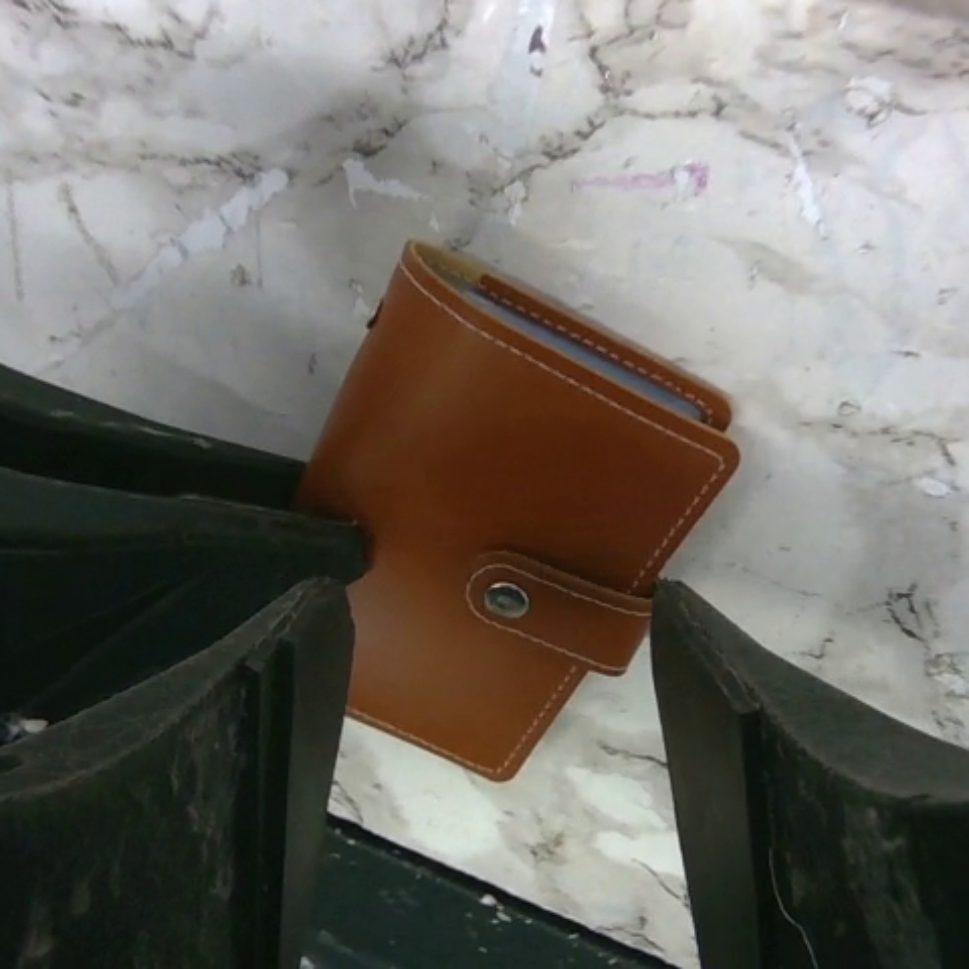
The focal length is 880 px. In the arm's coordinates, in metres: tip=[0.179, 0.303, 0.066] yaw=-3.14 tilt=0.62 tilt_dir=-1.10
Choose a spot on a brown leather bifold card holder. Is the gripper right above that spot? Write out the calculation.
Brown leather bifold card holder: at (525, 459)
Where the gripper would land: (551, 535)
Gap right in the picture ≈ -0.004 m
Gap up in the picture ≈ 0.017 m
Picture right, in the arm's axes = (cos(yaw), sin(yaw)) = (cos(-3.14), sin(-3.14)) = (-1.000, -0.002)
Picture up, in the arm's axes = (-sin(yaw), cos(yaw)) = (0.002, -1.000)
Move = gap right × picture right + gap up × picture up = -0.004 × (-1.000, -0.002) + 0.017 × (0.002, -1.000) = (0.004, -0.017) m
Goal = tip + move = (0.179, 0.303) + (0.004, -0.017) = (0.183, 0.286) m
Length of the move = √(0.004² + (-0.017)²) = 0.017 m
Lined up (within 0.02 m)? 0.017 < 0.02, so yes
